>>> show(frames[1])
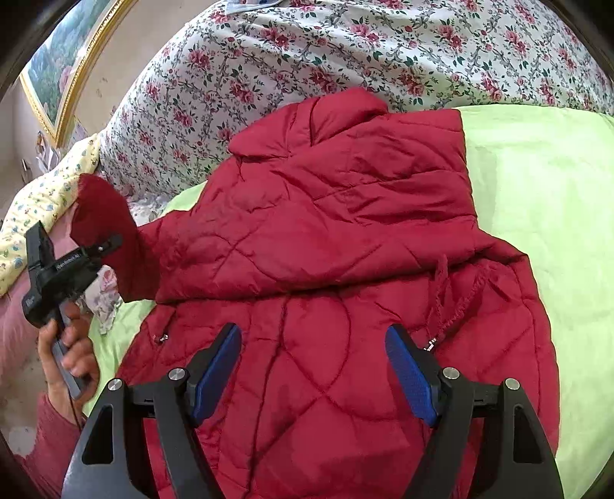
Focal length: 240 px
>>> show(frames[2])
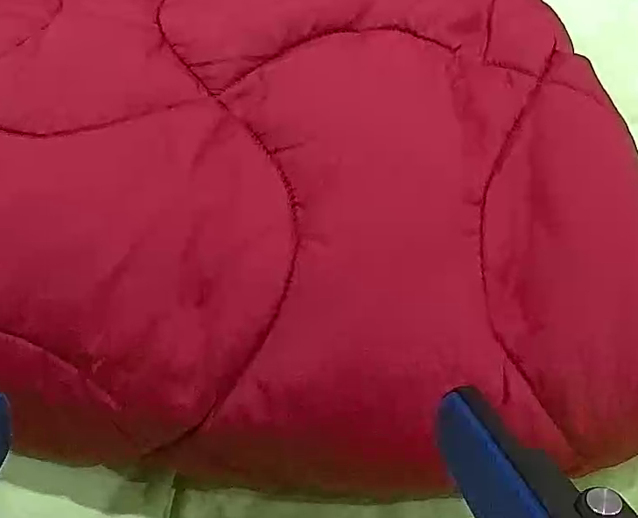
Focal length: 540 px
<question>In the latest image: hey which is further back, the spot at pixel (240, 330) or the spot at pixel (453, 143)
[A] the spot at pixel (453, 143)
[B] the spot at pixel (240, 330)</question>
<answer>[A]</answer>
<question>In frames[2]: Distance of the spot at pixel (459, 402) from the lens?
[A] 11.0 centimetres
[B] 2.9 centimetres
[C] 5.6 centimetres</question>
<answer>[A]</answer>
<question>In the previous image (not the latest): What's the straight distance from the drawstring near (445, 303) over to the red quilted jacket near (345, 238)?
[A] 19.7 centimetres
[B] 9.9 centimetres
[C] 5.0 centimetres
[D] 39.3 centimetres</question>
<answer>[B]</answer>
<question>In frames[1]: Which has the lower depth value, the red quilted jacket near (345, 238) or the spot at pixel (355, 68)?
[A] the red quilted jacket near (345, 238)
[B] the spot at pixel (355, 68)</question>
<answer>[A]</answer>
